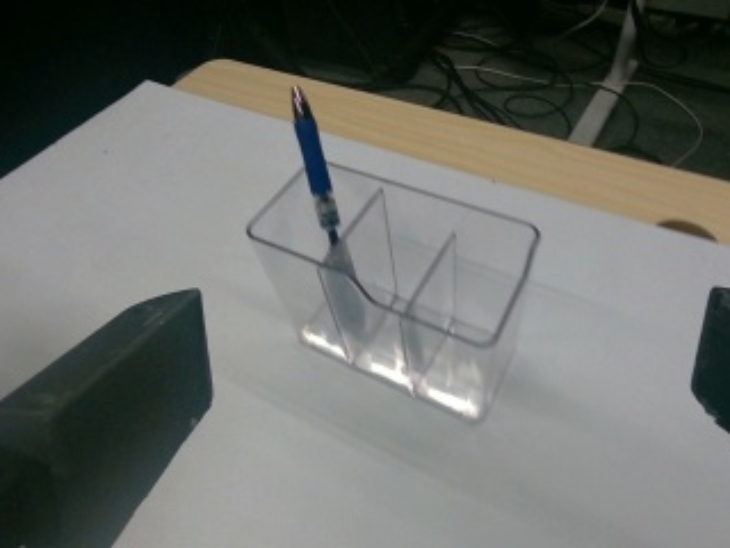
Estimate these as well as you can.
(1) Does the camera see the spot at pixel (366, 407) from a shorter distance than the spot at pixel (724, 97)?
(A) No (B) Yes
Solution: (B)
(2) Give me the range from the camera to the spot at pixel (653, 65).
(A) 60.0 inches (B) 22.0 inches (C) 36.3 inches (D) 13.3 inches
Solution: (A)
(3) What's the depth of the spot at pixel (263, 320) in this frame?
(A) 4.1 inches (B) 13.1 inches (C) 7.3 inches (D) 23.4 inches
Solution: (B)
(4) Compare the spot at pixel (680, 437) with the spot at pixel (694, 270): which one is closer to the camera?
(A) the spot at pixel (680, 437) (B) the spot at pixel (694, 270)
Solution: (A)
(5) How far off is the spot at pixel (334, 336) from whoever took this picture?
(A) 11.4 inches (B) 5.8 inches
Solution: (A)
